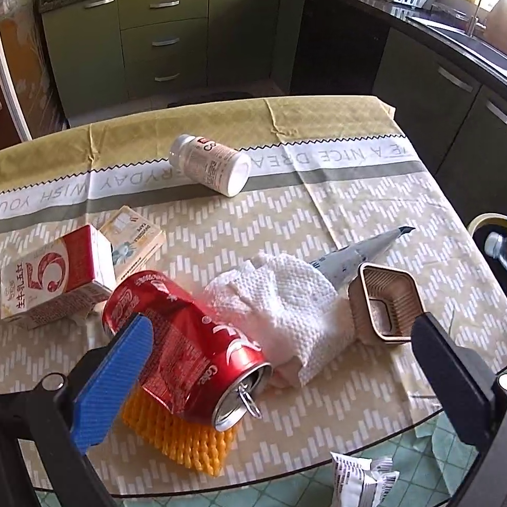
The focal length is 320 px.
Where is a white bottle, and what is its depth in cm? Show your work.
Pixel: (210, 164)
Endpoints: (201, 184), (217, 142)
Span in pixels = √((217 - 201)² + (184 - 142)²) = 45 px
Actual span ≈ 4.6 cm
Distance = focal length · actual span / span in pixels = 320 · 4.6 / 45 = 32.7 cm
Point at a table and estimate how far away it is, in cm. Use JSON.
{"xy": [335, 211], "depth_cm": 33.8}
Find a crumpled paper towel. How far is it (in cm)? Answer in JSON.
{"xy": [284, 303], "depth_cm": 23.6}
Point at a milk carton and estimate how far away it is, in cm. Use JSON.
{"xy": [53, 278], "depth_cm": 19.6}
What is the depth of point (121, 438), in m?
0.17
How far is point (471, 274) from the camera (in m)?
0.31
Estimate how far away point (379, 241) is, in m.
0.28
